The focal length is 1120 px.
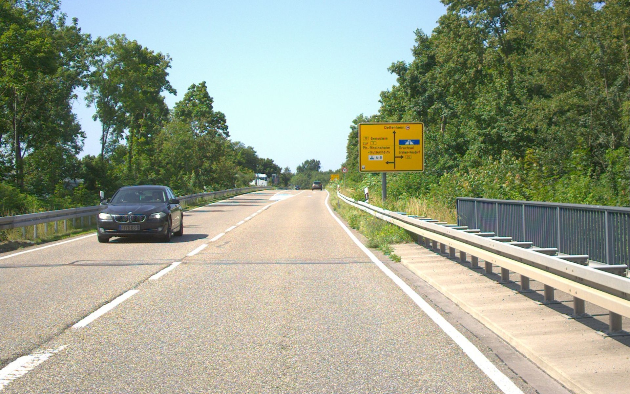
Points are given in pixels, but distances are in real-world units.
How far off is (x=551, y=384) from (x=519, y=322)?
9.72 feet

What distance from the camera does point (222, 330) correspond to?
36.4ft

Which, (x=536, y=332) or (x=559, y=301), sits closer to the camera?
(x=536, y=332)

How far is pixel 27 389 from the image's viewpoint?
7.98 m

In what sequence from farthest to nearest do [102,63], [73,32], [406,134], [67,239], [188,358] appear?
[102,63] → [73,32] → [406,134] → [67,239] → [188,358]

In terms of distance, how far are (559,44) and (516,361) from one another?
2763 centimetres

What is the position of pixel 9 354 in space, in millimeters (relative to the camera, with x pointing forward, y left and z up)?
(9509, 2567, -1356)

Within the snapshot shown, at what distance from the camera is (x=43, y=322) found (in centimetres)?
1168

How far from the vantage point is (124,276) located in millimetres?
17211

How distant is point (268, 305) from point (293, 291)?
6.06 feet

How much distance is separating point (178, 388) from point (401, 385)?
5.30 ft

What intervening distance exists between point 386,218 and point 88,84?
44.1 m

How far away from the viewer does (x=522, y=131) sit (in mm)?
38625

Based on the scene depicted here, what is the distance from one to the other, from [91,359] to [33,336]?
5.19 feet

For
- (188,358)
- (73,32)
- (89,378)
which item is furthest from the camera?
(73,32)

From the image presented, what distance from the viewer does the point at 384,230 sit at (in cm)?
2916

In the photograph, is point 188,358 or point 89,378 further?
point 188,358

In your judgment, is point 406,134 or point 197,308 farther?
point 406,134

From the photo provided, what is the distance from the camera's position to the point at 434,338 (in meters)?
10.5

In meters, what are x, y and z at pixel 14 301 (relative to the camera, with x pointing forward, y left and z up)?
(13.71, 3.64, -1.32)

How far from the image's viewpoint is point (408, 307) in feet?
43.1

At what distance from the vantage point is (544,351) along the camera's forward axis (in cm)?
928

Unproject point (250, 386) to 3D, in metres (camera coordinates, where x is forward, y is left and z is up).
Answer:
(8.03, 0.44, -1.37)
